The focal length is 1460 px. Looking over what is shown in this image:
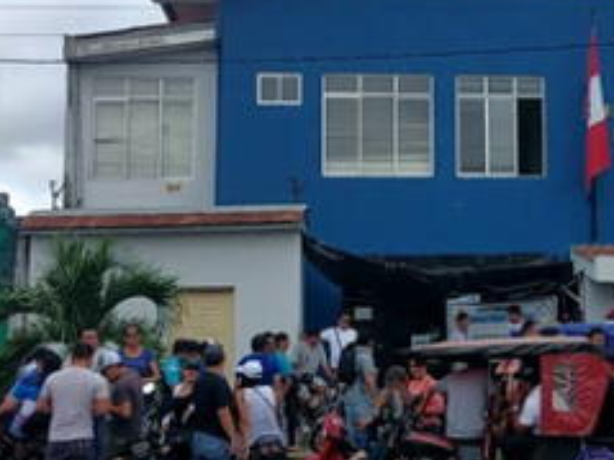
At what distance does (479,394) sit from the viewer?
1254cm

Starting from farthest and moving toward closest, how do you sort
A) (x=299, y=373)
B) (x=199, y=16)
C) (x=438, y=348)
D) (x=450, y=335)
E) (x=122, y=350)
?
(x=199, y=16) → (x=450, y=335) → (x=299, y=373) → (x=122, y=350) → (x=438, y=348)

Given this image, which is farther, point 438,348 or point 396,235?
point 396,235

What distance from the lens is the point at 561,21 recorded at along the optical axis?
24.3 m

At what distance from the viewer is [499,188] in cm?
2411

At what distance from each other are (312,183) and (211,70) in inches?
100

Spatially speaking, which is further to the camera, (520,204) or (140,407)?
(520,204)

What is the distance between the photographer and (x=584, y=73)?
2412 cm

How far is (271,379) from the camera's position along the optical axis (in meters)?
15.5

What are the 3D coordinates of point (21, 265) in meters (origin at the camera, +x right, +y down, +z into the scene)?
(-3.81, 0.47, 20.38)

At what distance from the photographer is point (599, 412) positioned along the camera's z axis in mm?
11906

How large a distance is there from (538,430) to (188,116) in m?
13.5

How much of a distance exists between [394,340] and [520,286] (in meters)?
2.25

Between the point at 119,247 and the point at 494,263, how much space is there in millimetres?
6711

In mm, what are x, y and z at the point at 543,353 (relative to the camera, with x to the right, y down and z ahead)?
(1950, 1024, 12013)

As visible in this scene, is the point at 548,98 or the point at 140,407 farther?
the point at 548,98

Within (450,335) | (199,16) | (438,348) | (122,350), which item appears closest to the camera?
(438,348)

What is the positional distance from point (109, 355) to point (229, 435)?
2206mm

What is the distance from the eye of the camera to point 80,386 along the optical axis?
40.8 feet

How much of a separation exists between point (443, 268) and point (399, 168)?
184 centimetres

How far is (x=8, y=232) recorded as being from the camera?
2054 cm

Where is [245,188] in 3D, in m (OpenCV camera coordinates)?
(-0.99, -0.67, 23.98)

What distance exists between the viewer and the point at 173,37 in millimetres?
24154
